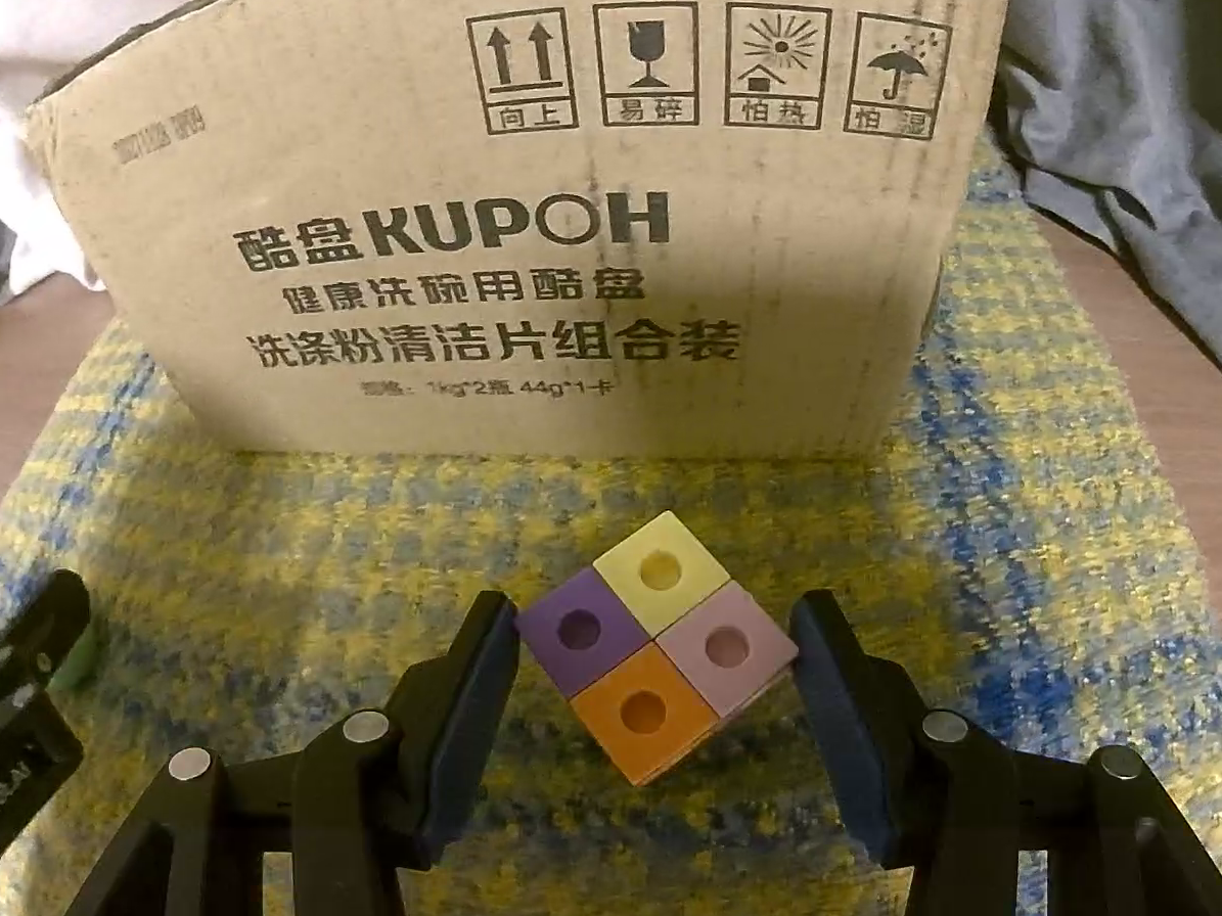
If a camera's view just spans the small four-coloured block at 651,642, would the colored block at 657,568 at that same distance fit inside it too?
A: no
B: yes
B
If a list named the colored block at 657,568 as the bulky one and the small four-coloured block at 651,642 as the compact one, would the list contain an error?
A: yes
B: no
A
